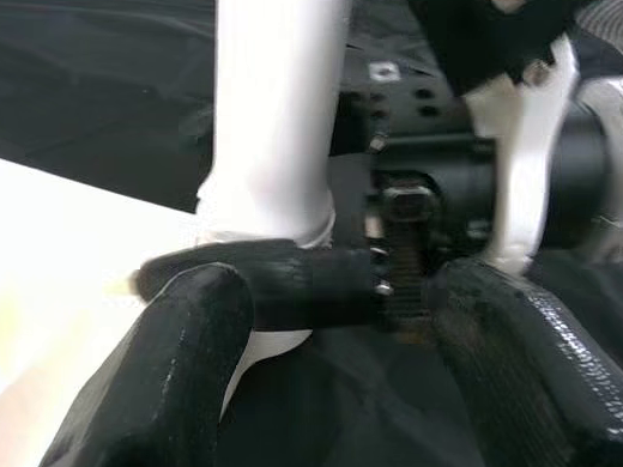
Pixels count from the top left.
Of the spot at (593, 139) and the spot at (67, 454), the one nearer the lens is the spot at (67, 454).
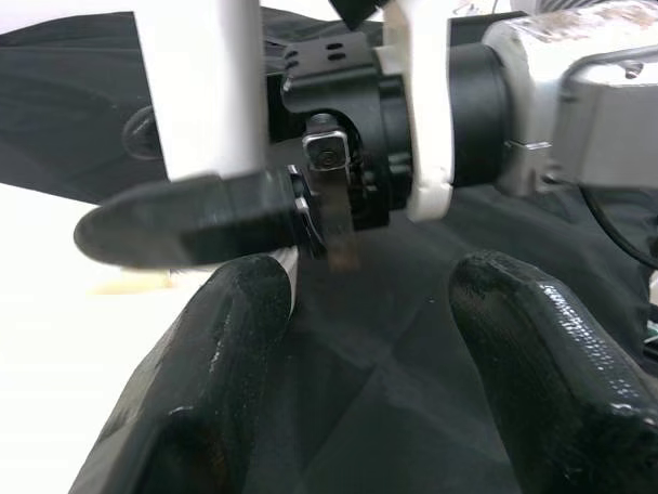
Of the spot at (494, 57) and the spot at (407, 324), the one nearer the lens is the spot at (494, 57).
